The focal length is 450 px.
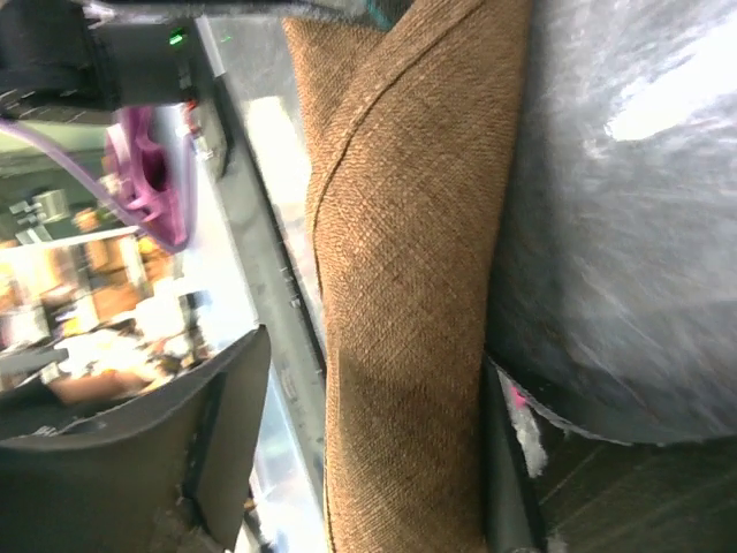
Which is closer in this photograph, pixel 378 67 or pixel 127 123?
pixel 378 67

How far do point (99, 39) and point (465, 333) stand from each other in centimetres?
35.5

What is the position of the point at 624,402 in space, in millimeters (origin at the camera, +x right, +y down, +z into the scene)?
(60, 29, 103)

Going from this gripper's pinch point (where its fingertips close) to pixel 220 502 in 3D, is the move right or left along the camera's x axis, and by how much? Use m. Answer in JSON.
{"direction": "left", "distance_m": 0.030}

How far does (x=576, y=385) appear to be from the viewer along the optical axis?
4.50 inches

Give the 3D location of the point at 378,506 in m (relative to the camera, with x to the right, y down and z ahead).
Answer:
(0.003, 0.060, 0.118)

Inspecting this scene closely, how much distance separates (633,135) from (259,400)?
0.117 metres

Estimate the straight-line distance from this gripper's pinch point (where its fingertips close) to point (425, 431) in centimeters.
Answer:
4.6

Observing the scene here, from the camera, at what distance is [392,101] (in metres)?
0.097

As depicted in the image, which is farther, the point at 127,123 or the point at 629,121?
the point at 127,123

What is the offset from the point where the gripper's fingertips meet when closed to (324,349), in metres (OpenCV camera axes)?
(-0.024, 0.024, 0.131)

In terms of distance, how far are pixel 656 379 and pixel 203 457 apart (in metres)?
0.096

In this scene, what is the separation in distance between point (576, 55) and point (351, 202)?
0.057 meters

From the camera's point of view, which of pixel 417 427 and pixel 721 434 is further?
pixel 417 427

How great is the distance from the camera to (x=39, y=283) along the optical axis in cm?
343.5

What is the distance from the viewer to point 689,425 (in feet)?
0.300

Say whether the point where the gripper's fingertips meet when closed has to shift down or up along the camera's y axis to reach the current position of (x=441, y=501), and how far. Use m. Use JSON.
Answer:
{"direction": "down", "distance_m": 0.036}

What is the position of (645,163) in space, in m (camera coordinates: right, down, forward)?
(0.054, -0.022, 0.086)

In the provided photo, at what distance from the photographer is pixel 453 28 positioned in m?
0.093

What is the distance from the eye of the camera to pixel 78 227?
11.814ft

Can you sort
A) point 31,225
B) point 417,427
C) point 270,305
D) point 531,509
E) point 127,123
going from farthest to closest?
point 31,225 → point 127,123 → point 270,305 → point 417,427 → point 531,509

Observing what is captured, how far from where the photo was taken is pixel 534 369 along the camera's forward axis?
0.126m

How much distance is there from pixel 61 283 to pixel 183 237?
3.432m

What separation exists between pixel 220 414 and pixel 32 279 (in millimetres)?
4181

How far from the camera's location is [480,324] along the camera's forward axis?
11.1 centimetres

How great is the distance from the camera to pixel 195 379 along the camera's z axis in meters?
0.101

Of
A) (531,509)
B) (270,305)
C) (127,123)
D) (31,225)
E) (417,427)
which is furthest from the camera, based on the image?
(31,225)
